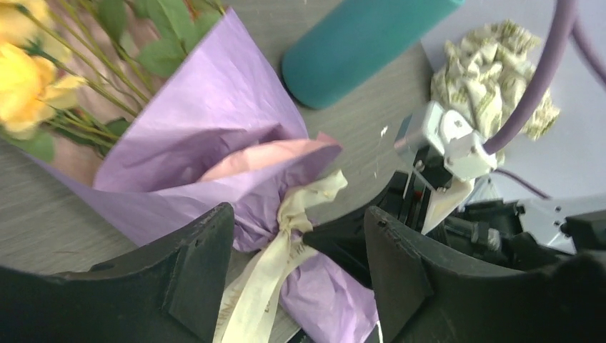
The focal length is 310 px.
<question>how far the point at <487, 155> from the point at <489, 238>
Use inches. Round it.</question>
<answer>about 3 inches</answer>
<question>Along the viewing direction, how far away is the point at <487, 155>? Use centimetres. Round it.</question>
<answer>about 16 centimetres</answer>
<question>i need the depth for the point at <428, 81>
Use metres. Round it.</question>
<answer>about 0.68 metres</answer>
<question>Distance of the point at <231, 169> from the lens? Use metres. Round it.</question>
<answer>about 0.22 metres</answer>
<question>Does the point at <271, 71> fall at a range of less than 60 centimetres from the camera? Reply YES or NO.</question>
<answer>YES</answer>
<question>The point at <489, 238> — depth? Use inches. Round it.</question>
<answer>about 8 inches</answer>
